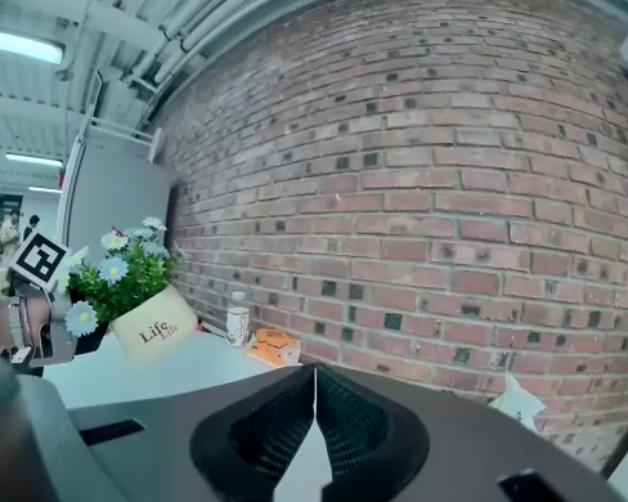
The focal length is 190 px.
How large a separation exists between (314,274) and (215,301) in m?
0.492

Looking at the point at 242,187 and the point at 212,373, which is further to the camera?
the point at 242,187

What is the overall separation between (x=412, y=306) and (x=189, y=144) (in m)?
1.389

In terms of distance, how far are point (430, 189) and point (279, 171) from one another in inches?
18.09

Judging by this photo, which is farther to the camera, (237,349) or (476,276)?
(237,349)

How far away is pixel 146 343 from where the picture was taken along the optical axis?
192 millimetres

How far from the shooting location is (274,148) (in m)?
0.655

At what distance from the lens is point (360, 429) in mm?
60

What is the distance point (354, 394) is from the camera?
7.0 centimetres

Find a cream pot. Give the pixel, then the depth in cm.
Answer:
(157, 323), 20.9 cm

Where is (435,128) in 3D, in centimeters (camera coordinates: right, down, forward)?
(30.4, -32.0, 41.1)

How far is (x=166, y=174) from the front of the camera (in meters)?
0.897

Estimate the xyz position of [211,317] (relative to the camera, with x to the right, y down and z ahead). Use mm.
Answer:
(-452, 283, 765)

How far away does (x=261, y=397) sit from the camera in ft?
0.215

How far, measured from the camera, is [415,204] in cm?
43.0

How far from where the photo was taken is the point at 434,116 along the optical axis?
412 millimetres

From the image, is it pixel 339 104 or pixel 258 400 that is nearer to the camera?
pixel 258 400

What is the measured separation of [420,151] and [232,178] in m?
0.682
